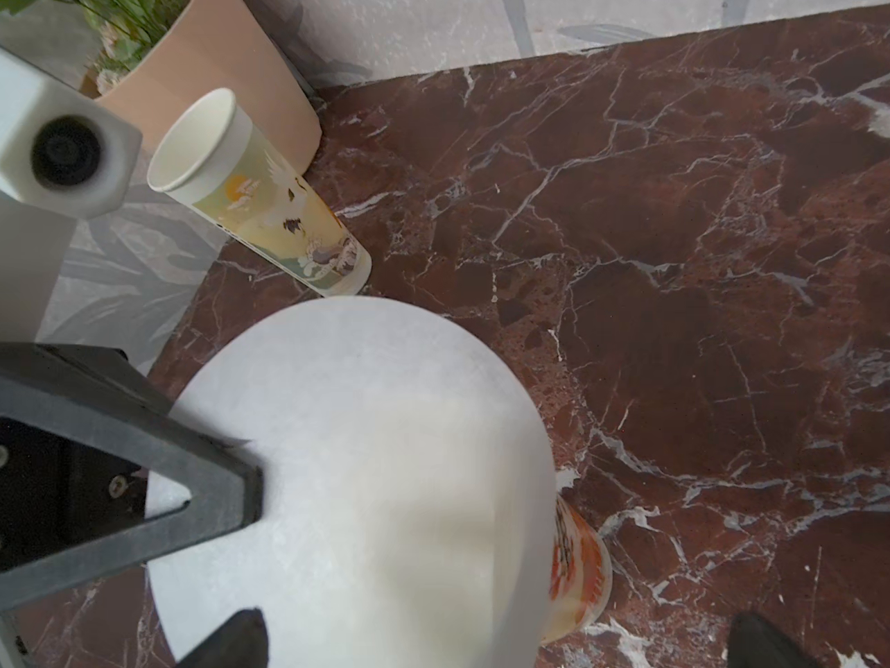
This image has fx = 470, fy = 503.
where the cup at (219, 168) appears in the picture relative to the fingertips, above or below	Above
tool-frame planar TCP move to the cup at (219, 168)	Left: 7.6 inches, then up: 2.2 inches
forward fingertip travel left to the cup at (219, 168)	11.2 inches
